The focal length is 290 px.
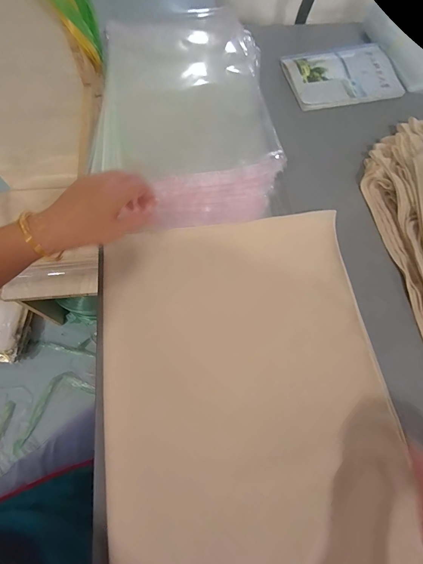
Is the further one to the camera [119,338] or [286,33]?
[286,33]

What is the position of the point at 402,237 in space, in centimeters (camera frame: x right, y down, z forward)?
(28.9, -6.8, 44.3)

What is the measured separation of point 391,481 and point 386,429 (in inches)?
2.08

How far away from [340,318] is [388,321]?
0.12m

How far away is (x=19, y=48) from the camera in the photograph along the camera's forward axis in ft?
1.74

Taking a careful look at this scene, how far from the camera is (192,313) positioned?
399 millimetres

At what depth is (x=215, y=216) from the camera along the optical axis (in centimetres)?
45.5

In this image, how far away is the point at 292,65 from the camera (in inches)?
22.50

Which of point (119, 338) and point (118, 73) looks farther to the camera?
point (118, 73)

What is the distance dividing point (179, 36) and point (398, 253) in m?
0.61

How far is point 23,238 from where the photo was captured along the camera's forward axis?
316 mm

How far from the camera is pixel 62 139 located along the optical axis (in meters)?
0.71

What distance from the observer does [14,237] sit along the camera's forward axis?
309 mm

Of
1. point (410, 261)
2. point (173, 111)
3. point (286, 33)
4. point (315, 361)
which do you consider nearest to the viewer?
point (315, 361)

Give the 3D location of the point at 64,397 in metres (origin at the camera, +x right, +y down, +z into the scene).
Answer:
(-0.500, 0.392, 0.997)

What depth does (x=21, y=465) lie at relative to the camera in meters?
0.43

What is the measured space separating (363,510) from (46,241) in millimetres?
457

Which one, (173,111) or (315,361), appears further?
(173,111)

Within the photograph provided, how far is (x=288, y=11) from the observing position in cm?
79.1

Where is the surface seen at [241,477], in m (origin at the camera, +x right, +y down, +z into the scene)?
(0.035, 0.226, 0.339)

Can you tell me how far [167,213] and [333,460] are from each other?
39.3 centimetres

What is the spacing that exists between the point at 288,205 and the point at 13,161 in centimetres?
74.0

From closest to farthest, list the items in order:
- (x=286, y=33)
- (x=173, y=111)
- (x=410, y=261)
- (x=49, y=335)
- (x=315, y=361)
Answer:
(x=315, y=361) → (x=410, y=261) → (x=173, y=111) → (x=286, y=33) → (x=49, y=335)
